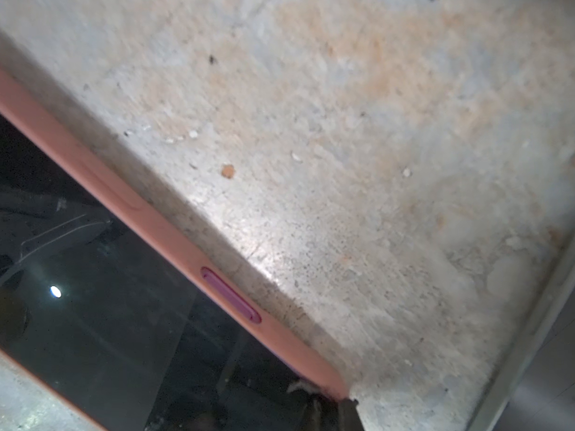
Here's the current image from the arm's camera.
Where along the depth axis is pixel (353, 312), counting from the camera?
9 centimetres.

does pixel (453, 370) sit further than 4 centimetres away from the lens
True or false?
True.

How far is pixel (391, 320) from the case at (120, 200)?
8 centimetres.

